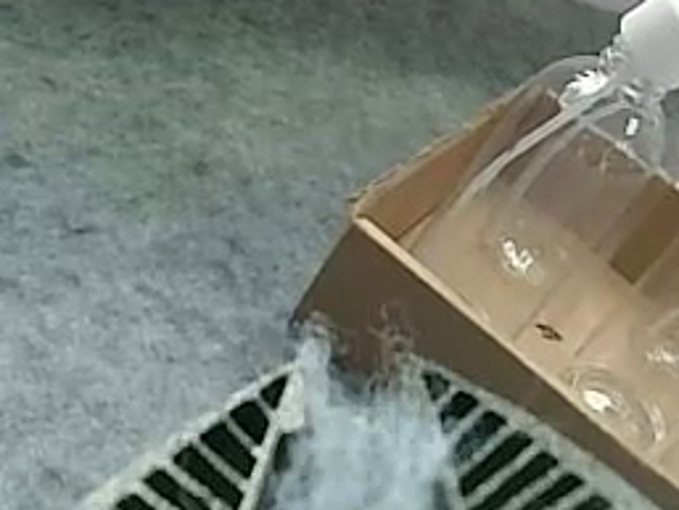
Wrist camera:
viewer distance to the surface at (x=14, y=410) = 266 millimetres
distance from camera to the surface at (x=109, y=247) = 320 millimetres
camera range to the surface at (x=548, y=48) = 574 millimetres
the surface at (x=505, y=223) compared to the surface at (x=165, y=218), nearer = The surface at (x=165, y=218)
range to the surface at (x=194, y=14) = 431 millimetres
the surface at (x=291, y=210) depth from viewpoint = 373 millimetres
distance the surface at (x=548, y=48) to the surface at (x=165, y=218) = 292 millimetres
